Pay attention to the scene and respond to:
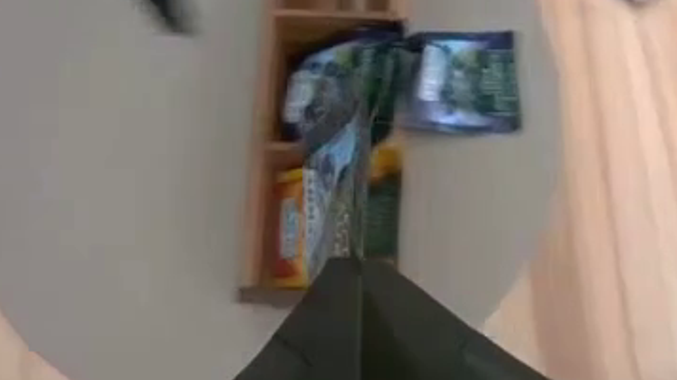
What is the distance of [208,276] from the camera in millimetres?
353

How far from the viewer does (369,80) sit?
32.5 cm

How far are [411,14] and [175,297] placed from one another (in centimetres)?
22.5

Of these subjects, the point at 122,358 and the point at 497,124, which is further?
the point at 497,124

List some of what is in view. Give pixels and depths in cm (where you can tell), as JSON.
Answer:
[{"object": "tea packet", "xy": [341, 202]}, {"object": "tray", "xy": [282, 154], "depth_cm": 32.6}]

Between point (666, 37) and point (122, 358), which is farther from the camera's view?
point (666, 37)

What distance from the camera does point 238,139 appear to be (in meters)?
0.37

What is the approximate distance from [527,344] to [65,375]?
0.26 meters

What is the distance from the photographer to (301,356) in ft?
0.23

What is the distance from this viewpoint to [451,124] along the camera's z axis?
36.9 centimetres

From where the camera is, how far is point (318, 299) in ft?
0.28

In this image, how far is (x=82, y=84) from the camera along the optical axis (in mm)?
381

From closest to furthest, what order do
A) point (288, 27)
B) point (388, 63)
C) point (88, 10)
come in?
point (388, 63)
point (288, 27)
point (88, 10)

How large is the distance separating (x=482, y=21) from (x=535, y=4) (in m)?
0.04

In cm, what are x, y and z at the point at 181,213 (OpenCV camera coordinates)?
(-9.4, 1.4, 36.2)

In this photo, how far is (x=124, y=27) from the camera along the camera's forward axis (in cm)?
39.0

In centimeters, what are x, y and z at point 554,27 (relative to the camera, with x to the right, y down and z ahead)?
(13.2, -10.0, 38.8)

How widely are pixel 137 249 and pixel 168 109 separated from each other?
0.09m
